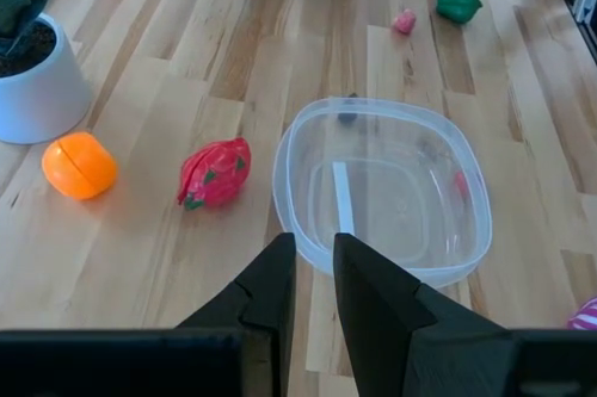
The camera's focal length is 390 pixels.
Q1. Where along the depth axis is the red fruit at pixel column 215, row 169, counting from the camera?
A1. Depth: 0.301 meters.

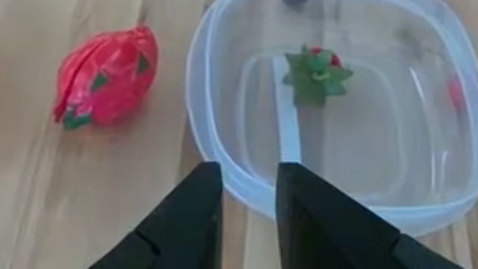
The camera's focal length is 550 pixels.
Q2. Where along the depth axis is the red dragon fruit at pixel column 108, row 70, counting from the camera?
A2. Depth: 0.302 meters.

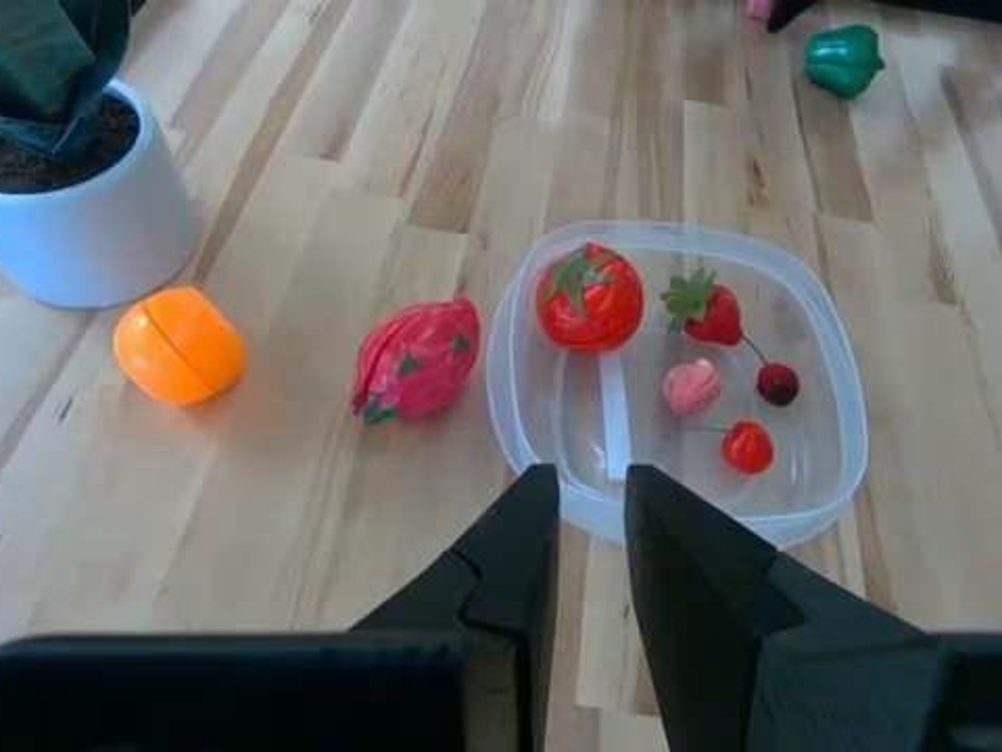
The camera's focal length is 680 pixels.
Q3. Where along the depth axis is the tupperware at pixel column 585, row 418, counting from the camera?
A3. Depth: 0.344 meters.

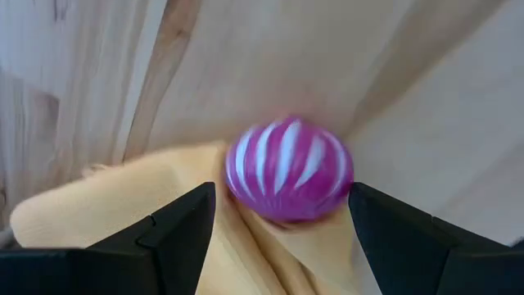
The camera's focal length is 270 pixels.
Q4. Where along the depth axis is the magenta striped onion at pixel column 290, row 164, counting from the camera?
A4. Depth: 0.106 meters.

